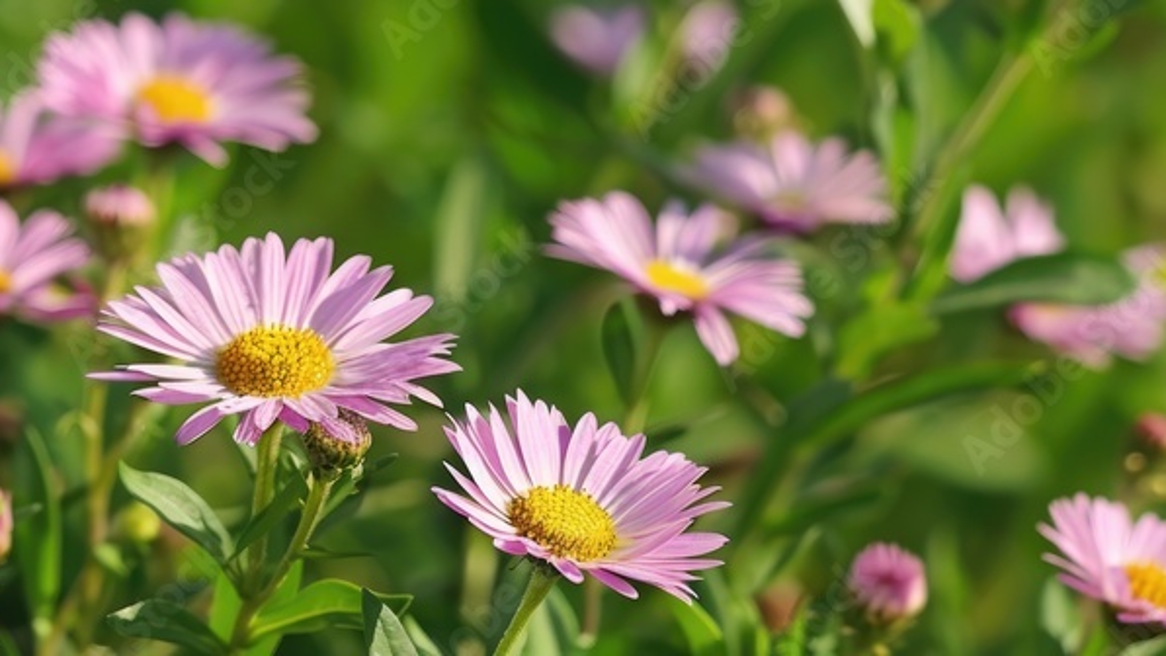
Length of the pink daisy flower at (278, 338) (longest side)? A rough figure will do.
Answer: 3 centimetres
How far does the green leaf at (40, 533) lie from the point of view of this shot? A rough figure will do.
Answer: 30 centimetres
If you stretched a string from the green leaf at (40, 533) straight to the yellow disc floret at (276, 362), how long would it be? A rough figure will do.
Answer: 4 centimetres
